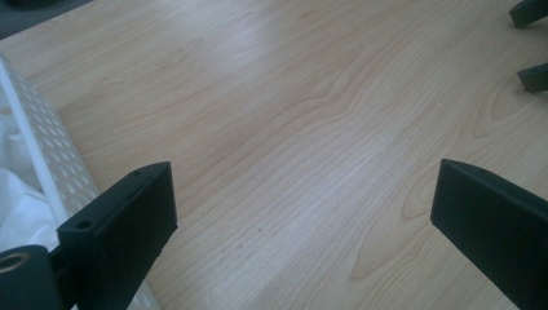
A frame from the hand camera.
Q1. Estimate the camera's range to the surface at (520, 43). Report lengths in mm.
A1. It's roughly 278 mm from the lens.

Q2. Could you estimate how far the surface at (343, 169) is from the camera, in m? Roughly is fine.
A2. Somewhere near 0.22 m.

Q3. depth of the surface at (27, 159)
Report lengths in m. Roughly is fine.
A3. Estimated at 0.20 m.

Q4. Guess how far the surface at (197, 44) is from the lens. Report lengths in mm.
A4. Estimated at 315 mm.

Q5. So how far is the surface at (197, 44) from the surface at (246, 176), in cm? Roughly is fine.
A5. Somewhere around 18 cm.

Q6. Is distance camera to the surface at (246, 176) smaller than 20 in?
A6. yep

